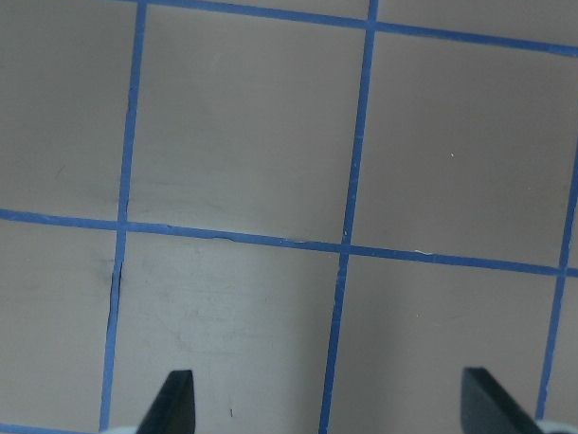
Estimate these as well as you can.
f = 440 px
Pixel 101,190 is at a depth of 469 millimeters.
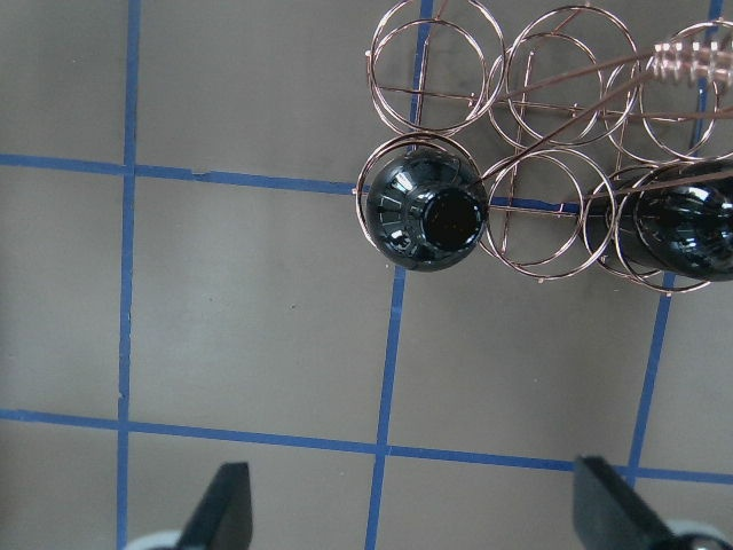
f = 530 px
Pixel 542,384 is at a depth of 489 millimeters.
